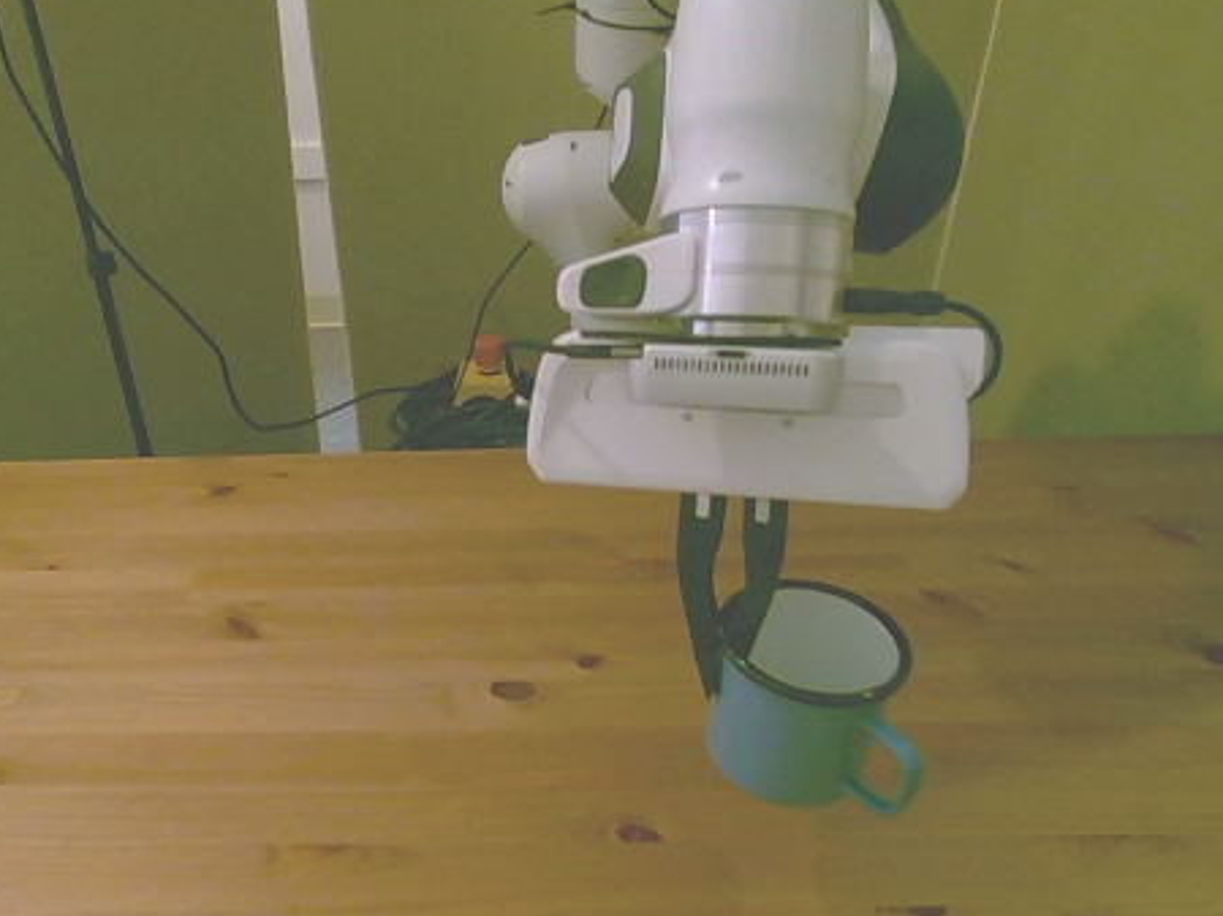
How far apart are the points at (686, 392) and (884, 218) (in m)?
0.15
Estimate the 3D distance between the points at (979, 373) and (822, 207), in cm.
10.1
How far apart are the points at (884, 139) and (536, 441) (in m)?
0.23
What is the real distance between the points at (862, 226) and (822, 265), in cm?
11.7
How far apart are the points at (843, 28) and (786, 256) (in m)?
0.10
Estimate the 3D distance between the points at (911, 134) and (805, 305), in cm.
14.2
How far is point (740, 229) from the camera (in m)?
0.45
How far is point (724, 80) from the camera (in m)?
0.45
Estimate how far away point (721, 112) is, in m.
0.45
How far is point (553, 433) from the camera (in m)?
0.52
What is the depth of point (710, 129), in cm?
46.0
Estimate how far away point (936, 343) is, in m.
0.46
